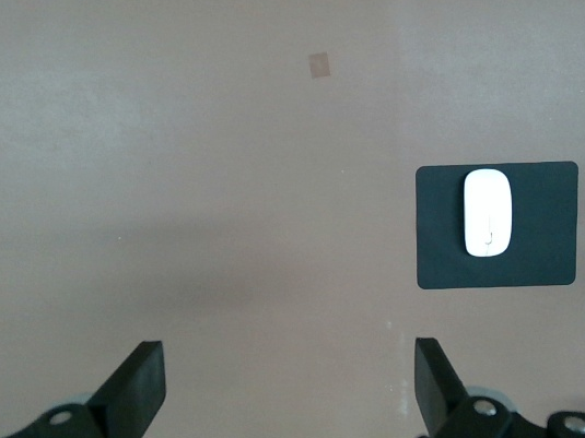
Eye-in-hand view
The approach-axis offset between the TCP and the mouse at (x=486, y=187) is 0.372m.
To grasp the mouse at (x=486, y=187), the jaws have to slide right.
